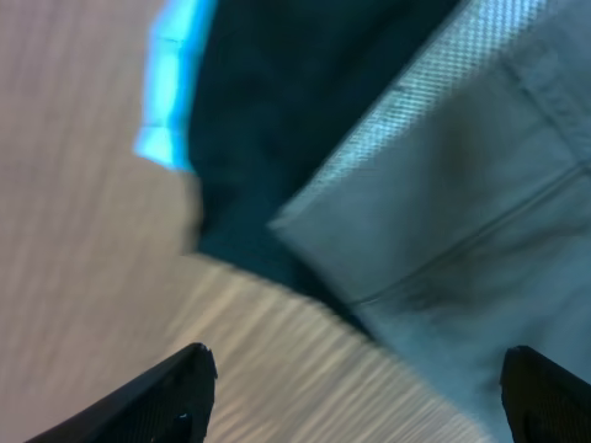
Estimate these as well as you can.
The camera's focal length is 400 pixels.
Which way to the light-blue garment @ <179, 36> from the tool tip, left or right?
Left.
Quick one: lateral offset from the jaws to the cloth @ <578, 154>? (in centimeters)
Right by 7.5 centimeters.
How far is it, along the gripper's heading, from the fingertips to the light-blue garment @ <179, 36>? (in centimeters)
Around 8.9 centimeters.
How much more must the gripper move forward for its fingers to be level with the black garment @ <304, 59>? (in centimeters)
Around 7.5 centimeters.
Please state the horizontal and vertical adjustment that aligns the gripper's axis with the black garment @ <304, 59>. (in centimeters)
Left by 1.8 centimeters, up by 6.4 centimeters.
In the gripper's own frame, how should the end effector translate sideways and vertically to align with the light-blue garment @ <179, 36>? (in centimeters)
Left by 6.6 centimeters, up by 7.2 centimeters.
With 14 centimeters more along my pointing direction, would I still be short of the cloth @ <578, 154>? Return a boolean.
False
